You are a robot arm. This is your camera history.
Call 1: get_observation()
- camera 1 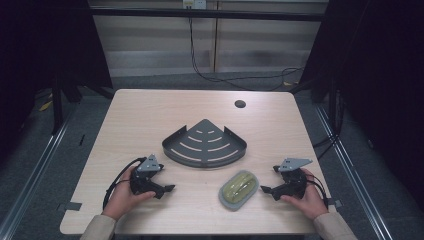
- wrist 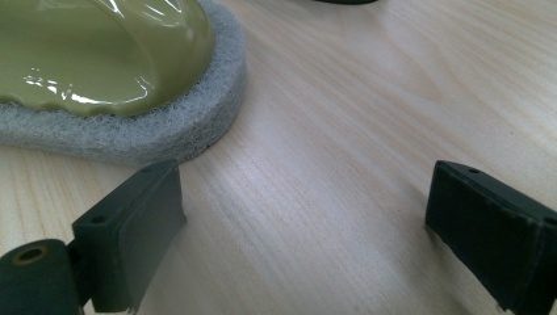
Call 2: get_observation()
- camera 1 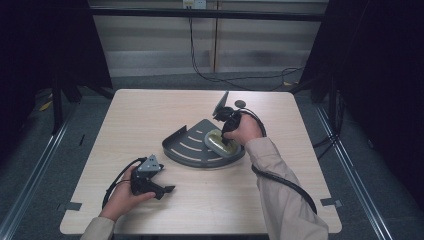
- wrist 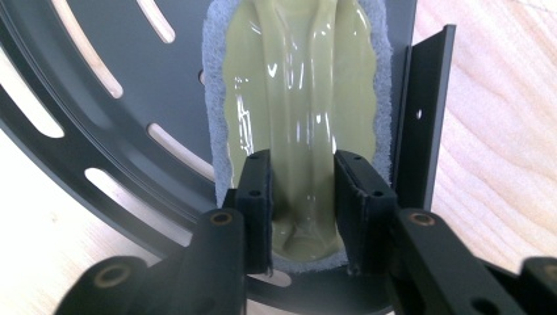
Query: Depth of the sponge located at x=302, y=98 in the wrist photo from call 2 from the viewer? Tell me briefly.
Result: 3.7 inches.
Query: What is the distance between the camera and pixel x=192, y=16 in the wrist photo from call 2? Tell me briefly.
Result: Depth: 5.5 inches.
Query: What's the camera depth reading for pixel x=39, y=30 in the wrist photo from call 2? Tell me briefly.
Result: 5.7 inches from the camera.
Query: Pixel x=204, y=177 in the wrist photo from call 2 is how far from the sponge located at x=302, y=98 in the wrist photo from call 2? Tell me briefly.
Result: ~3.3 inches
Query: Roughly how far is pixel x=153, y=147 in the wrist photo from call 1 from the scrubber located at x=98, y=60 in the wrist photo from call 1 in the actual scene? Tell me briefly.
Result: Looks like 1.3 inches.
